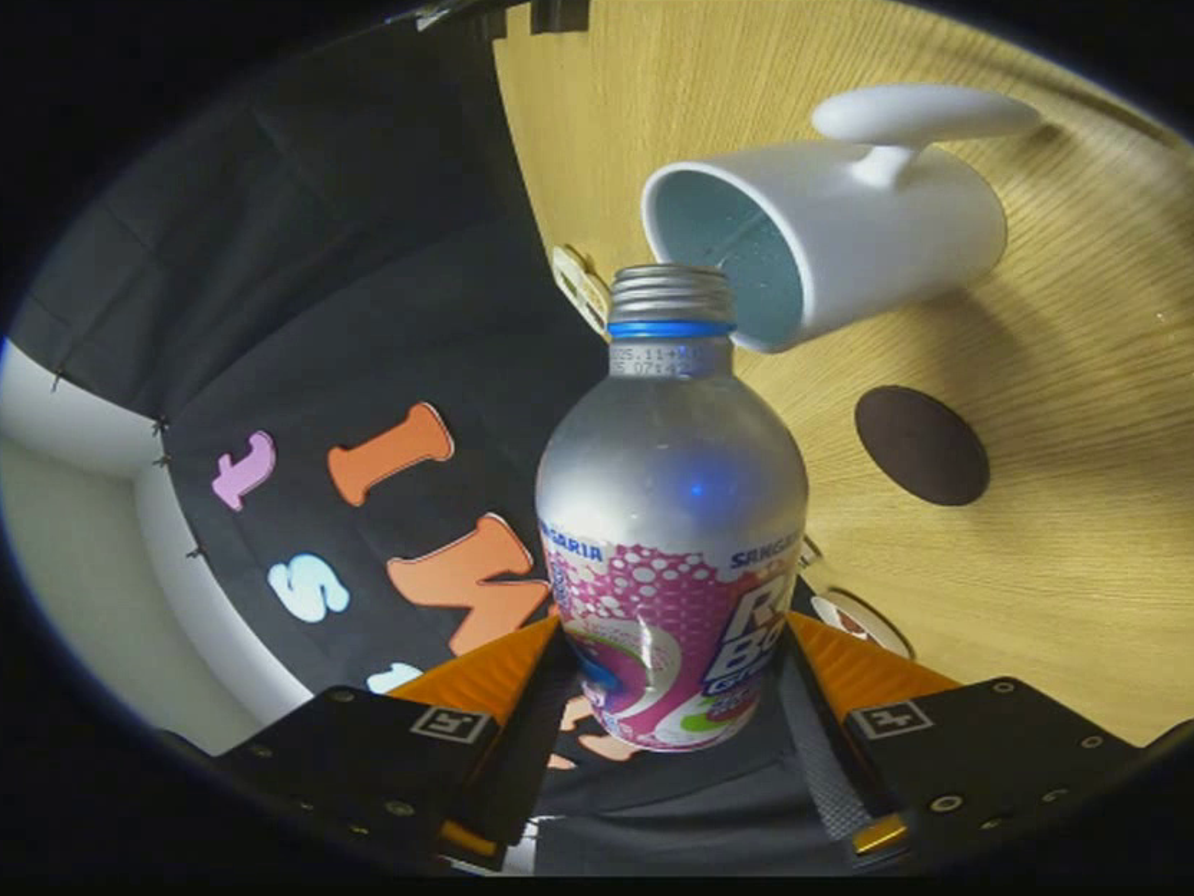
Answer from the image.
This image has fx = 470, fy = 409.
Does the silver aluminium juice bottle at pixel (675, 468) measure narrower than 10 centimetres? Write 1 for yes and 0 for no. 1
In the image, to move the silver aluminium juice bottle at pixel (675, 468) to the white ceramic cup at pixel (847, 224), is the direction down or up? Up.
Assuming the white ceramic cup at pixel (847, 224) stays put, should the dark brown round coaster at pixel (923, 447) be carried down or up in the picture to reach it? Up.
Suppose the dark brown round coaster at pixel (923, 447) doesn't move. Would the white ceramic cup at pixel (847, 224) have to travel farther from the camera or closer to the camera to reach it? Farther.
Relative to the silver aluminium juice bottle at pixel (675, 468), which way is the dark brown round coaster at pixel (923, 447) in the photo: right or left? Right.
